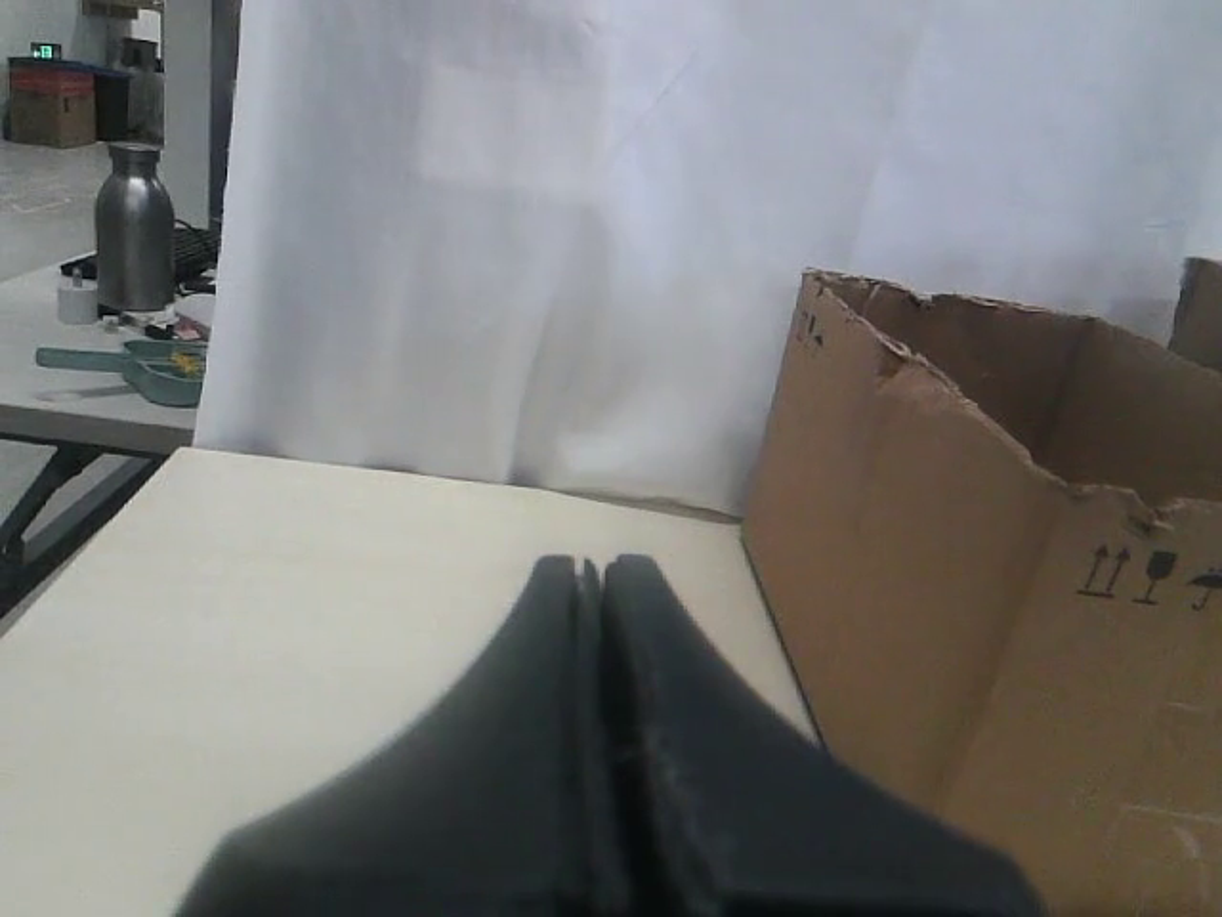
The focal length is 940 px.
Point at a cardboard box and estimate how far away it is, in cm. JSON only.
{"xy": [1198, 314], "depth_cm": 55.4}
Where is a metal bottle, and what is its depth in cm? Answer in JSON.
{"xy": [134, 214], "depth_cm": 81.3}
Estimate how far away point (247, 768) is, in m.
0.39
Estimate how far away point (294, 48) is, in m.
0.54
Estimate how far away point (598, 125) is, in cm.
57.3
